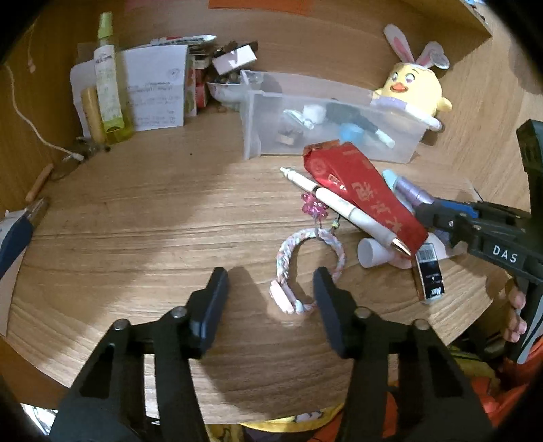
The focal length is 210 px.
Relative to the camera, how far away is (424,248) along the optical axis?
0.139m

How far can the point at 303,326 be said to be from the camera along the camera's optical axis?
0.112 meters

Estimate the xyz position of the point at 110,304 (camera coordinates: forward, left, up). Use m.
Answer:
(0.102, 0.110, -0.057)

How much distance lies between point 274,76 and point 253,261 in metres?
0.296

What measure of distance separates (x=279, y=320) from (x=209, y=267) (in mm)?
57

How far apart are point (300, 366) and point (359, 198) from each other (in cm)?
13.1

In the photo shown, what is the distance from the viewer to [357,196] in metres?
0.161

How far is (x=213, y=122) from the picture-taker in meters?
0.292

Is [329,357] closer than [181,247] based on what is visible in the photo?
Yes

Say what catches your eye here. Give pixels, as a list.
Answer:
- bracelet [288,252]

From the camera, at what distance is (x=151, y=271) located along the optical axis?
125 millimetres

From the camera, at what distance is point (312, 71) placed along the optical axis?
37.1 centimetres

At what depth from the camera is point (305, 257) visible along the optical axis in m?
0.146

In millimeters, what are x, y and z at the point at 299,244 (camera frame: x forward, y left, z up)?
(153, -21, -18)

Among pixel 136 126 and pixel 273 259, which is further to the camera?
pixel 136 126

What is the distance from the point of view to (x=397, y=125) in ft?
0.700

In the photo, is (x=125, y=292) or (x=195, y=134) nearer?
(x=125, y=292)

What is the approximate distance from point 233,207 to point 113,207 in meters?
0.121
